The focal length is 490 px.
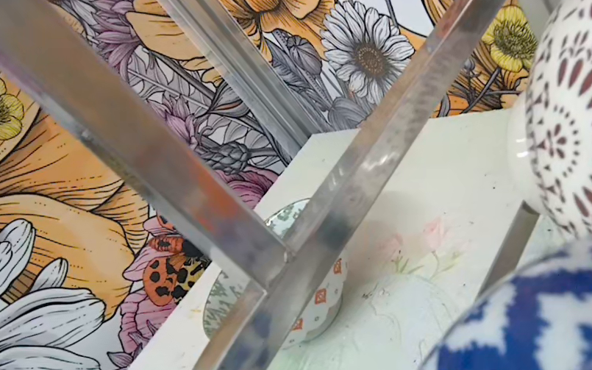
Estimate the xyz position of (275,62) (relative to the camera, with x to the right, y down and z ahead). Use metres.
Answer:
(-0.020, -0.140, 0.638)

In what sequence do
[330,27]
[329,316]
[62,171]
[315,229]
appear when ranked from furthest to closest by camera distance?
[62,171] → [330,27] → [329,316] → [315,229]

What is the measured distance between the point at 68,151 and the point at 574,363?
0.588m

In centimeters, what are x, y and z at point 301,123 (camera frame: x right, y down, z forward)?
(1.2, -7.6, 67.7)

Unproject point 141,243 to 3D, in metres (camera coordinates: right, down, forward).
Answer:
(-0.172, 0.065, 0.611)

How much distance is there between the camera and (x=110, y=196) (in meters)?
0.595

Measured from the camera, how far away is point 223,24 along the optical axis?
2.048 feet

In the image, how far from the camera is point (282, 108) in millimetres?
668

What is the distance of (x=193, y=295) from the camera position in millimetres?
556

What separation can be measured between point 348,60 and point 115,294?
0.356 m

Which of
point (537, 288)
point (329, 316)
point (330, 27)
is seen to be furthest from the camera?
point (330, 27)

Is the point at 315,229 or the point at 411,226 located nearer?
the point at 315,229

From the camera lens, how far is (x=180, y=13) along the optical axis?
2.041ft

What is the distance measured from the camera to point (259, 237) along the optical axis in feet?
0.402

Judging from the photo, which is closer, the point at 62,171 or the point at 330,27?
the point at 330,27

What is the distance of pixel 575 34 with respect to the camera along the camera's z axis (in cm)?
12.1

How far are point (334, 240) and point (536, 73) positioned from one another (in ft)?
0.245

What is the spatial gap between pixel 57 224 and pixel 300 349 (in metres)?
0.332

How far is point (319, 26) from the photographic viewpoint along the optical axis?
52.7 centimetres

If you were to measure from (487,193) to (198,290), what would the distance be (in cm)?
33.7

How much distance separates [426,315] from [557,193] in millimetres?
181

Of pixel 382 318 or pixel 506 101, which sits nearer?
pixel 382 318

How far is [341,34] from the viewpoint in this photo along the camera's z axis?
51.3 cm
